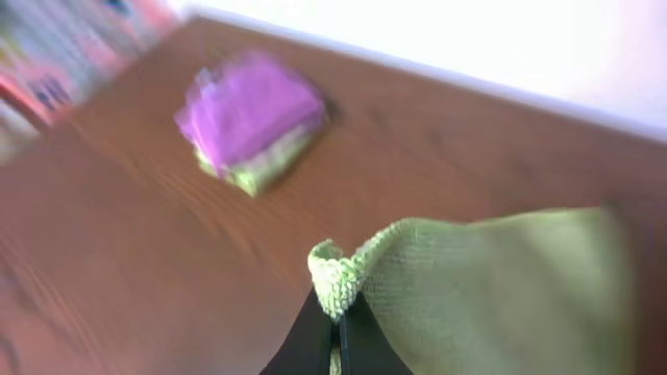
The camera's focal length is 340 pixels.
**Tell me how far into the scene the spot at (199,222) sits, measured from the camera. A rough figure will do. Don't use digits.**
four hundred twenty-six millimetres

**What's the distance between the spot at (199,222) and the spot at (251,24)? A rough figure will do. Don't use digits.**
four hundred thirty-six millimetres

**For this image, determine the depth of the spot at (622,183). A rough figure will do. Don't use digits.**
three hundred fifty-two millimetres

